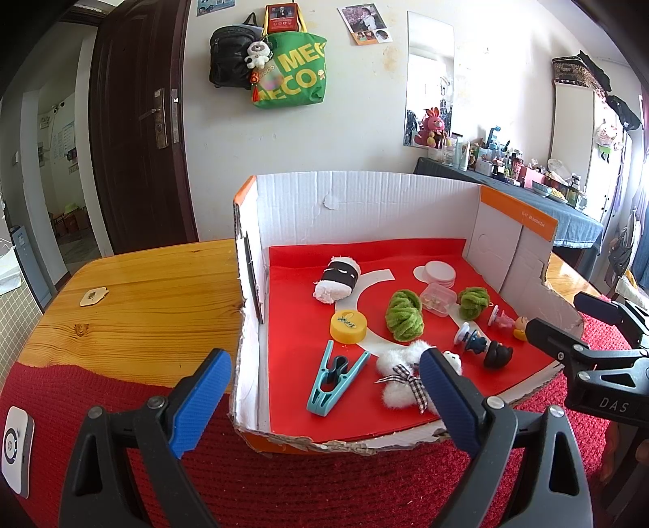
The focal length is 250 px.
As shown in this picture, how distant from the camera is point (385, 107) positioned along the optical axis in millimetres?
1019

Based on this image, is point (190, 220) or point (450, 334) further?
point (190, 220)

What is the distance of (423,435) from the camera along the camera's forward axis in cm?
9.9

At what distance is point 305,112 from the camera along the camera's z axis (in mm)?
1003

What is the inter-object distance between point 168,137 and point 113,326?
2.881 feet

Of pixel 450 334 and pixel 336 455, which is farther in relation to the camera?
pixel 450 334

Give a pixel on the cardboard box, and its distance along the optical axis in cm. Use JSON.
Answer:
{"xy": [365, 199], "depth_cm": 25.8}

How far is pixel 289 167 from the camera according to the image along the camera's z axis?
1166 millimetres

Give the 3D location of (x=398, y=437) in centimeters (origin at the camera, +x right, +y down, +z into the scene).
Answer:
(3.8, 8.2, 10.9)

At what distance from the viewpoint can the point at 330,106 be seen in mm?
996

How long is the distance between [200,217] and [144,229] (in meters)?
0.339

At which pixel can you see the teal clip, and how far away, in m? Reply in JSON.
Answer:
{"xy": [334, 379], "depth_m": 0.153}

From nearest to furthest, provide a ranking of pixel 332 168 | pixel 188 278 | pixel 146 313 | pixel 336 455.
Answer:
pixel 336 455 → pixel 146 313 → pixel 188 278 → pixel 332 168

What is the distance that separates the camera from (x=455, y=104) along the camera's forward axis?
100.1cm

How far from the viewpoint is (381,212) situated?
0.268 meters

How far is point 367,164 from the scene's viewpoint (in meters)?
1.200

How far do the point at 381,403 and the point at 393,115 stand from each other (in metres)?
1.342

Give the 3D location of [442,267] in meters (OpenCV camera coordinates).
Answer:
(0.137, -0.018, 0.267)

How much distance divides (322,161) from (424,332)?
1173 millimetres
